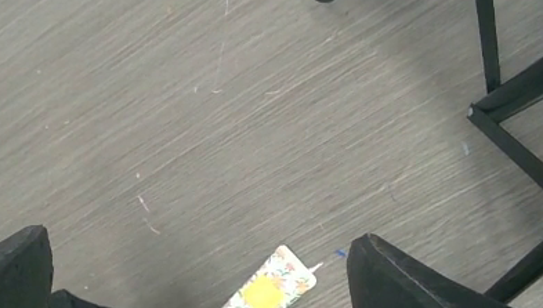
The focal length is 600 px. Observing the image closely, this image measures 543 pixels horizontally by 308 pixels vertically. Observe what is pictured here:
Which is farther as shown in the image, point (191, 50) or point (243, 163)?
point (191, 50)

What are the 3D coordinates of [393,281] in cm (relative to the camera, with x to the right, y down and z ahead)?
(2.3, 2.4, 11.5)

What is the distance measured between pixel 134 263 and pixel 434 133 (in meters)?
0.252

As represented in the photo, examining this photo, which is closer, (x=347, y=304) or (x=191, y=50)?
(x=347, y=304)

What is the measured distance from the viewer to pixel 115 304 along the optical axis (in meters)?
0.474

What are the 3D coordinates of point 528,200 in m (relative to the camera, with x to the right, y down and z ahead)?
(0.170, 0.032, 0.416)

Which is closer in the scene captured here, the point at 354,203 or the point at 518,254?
the point at 518,254

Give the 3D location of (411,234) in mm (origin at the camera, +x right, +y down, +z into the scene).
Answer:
(97, 57, 430)

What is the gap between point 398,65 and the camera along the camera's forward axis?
46.1 centimetres

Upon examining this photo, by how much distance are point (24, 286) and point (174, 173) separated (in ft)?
1.198

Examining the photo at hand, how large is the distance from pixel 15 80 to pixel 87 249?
18.5 centimetres

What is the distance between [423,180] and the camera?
0.437 metres

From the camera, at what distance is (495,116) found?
40.7cm

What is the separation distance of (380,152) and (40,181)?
0.295 meters

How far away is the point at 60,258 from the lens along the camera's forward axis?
0.496 metres

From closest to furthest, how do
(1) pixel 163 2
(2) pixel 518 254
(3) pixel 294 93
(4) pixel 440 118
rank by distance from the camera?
1. (2) pixel 518 254
2. (4) pixel 440 118
3. (3) pixel 294 93
4. (1) pixel 163 2

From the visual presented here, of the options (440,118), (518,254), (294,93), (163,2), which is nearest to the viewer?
(518,254)

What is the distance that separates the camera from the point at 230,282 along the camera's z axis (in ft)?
1.490

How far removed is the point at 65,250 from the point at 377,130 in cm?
27.7

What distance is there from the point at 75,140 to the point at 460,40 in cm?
32.6

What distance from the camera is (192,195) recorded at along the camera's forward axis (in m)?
0.478

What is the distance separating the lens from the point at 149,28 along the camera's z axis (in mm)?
525

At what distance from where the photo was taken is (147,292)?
46.9 centimetres
